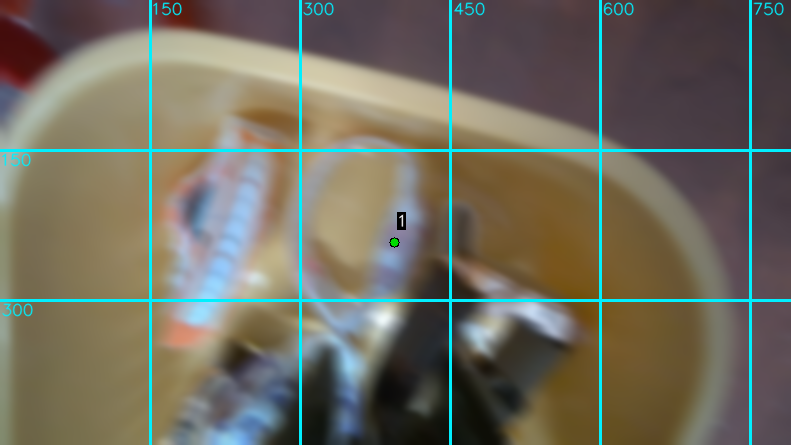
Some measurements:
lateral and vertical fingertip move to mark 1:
0 centimeters to the right, 3 centimeters up
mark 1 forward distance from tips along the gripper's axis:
2 centimeters
